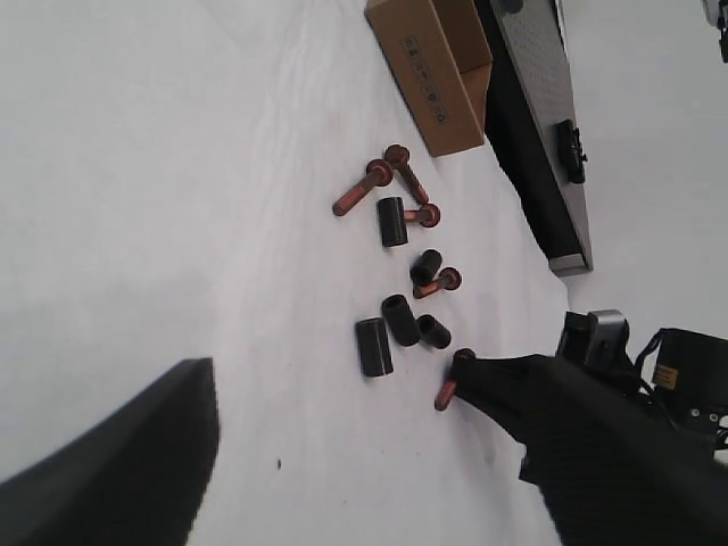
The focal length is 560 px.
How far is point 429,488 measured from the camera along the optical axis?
15.49 inches

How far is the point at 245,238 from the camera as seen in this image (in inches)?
10.61

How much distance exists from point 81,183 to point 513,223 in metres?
0.66

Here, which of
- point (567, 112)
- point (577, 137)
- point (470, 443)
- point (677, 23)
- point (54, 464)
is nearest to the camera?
point (54, 464)

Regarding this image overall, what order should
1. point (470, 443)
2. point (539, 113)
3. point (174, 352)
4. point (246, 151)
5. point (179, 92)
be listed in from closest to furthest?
point (174, 352) < point (179, 92) < point (246, 151) < point (470, 443) < point (539, 113)

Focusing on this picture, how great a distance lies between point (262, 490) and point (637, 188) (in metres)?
1.01

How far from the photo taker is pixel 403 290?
419 mm

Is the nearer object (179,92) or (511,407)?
(179,92)

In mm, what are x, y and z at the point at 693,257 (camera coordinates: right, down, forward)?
(543, 14, 938)

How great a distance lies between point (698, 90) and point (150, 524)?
1.25 meters

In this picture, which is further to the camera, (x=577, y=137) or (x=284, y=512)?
(x=577, y=137)

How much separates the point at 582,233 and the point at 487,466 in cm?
58.4

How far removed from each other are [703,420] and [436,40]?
0.33 m

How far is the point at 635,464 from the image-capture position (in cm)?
7.7

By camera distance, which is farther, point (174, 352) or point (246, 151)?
point (246, 151)

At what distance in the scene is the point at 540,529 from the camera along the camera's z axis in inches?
24.16

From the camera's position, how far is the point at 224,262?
0.832 ft

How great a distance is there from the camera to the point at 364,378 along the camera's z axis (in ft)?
1.13

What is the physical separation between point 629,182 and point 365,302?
885 mm

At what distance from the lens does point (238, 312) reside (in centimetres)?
25.5

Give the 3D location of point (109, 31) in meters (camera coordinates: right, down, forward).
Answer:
(-0.100, -0.086, 0.223)

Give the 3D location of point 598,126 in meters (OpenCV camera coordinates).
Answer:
(0.485, -0.253, 1.173)

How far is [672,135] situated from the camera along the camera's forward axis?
3.511ft
